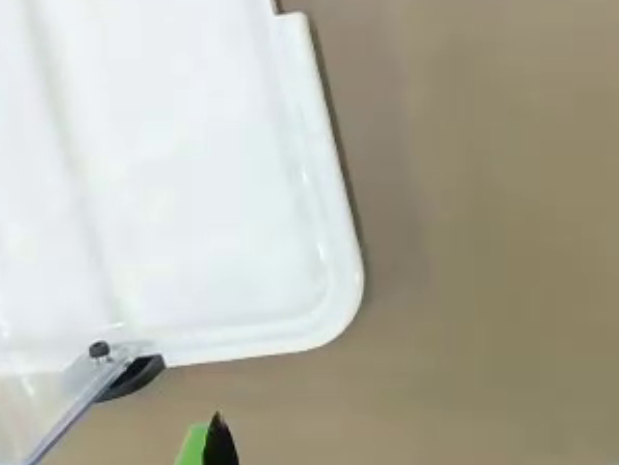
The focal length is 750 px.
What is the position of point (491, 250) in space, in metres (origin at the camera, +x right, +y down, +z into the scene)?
(0.101, 0.010, 0.410)

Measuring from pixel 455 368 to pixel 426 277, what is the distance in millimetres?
60

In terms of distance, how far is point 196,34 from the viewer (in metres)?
0.364

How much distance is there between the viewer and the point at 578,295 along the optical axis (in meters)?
0.413

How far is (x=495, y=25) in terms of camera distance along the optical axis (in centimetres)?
37.7

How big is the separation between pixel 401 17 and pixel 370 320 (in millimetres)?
167

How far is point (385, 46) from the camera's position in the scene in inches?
15.00

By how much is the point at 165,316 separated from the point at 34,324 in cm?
7.8

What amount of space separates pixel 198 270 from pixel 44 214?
0.090 metres

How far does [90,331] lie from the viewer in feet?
1.336

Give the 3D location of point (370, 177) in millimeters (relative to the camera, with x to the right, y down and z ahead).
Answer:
(32, -29, 399)

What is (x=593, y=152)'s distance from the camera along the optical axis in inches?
15.35

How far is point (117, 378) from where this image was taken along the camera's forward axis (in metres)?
0.421

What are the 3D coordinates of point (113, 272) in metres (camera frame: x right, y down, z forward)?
(-0.106, 0.022, 0.398)

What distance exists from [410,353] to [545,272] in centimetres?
9.0

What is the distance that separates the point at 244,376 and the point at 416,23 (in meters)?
0.220

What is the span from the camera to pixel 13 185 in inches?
15.33

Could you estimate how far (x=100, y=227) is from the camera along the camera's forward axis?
15.50 inches
